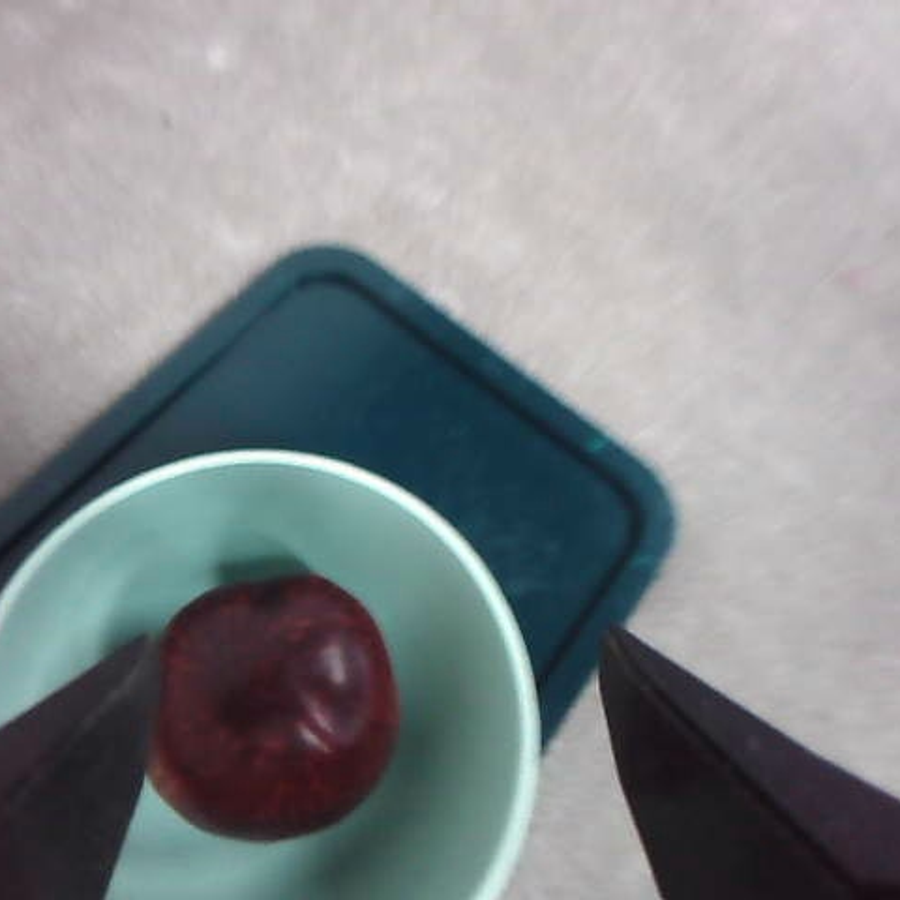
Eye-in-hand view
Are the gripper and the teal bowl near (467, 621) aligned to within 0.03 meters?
nope
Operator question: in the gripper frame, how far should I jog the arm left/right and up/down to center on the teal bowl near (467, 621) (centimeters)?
2.0 to the right; 4.1 down
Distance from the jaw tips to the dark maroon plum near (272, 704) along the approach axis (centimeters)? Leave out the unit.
4.7
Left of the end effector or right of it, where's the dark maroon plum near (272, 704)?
left
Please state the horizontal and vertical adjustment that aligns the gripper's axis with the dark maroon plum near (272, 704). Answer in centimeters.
2.5 to the left; 4.4 down
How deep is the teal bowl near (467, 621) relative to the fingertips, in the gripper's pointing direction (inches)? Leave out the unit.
3.0
